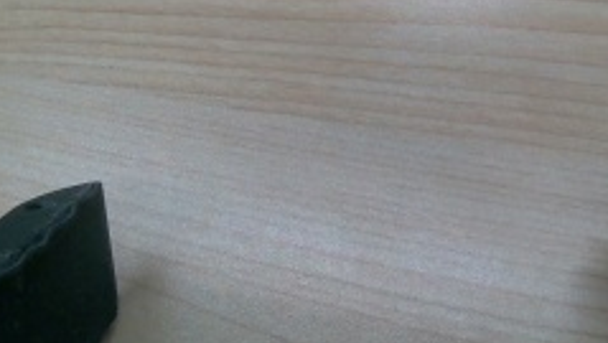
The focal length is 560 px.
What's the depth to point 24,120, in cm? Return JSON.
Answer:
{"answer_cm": 11.6}
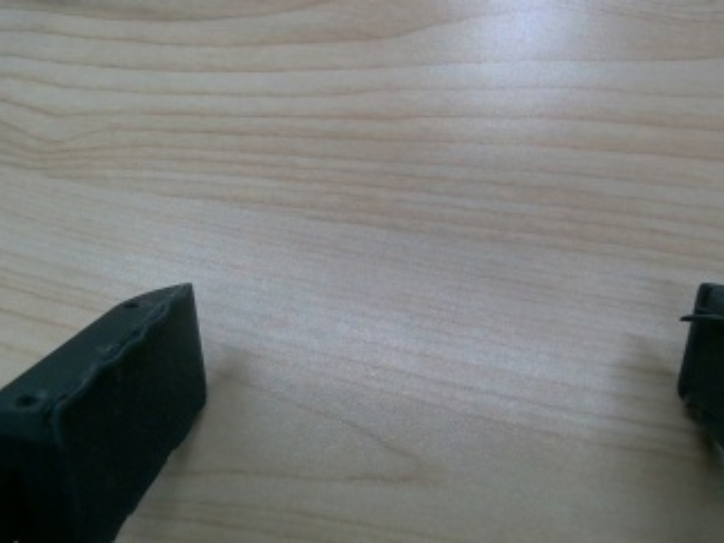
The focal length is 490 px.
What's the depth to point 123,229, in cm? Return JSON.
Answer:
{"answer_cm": 11.7}
